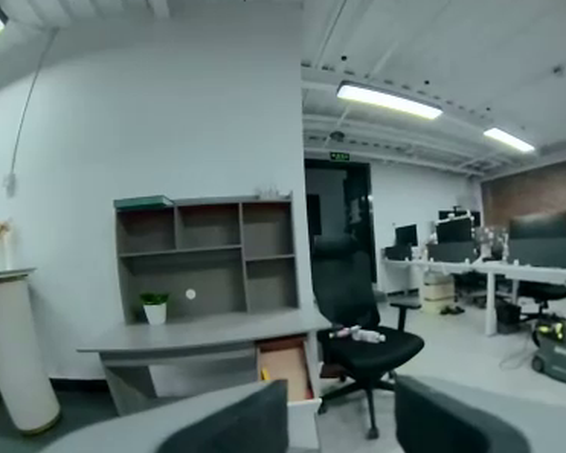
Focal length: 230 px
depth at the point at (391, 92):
1.9 m
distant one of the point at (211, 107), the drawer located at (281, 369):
The point at (211, 107)
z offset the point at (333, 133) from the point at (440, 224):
0.4 m
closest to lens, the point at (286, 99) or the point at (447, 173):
The point at (286, 99)
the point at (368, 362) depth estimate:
0.9 m
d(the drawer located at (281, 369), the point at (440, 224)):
2.6 m
